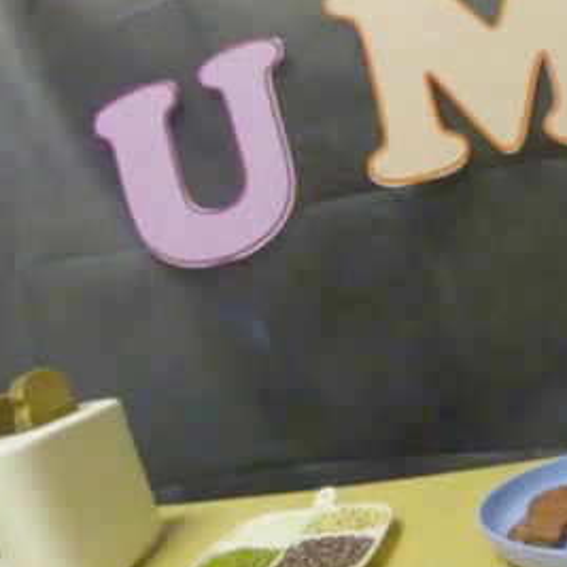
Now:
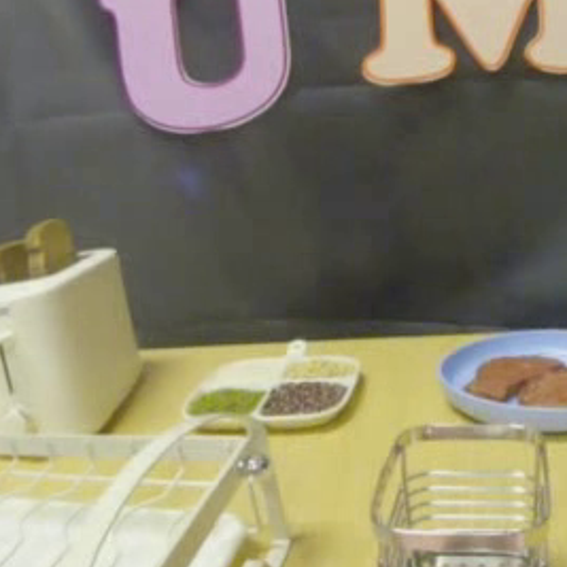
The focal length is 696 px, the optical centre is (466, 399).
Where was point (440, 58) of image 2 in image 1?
[452, 147]
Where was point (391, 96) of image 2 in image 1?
[409, 198]
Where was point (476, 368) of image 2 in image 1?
[526, 504]
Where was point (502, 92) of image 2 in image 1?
[529, 175]
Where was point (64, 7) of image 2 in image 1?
[61, 138]
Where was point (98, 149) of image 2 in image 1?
[114, 292]
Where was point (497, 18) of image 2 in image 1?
[506, 91]
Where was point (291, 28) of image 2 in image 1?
[290, 136]
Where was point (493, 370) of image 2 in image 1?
[547, 504]
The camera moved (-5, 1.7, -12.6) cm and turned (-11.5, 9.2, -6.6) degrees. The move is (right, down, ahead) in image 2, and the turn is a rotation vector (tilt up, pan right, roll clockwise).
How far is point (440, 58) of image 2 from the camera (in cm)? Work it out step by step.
Same point in image 1: (452, 147)
Lens distortion: too large to triangulate
Estimated depth: about 79.2 cm
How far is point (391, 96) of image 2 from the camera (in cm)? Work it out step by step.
Same point in image 1: (409, 198)
Lens distortion: too large to triangulate
Estimated depth: about 81.7 cm
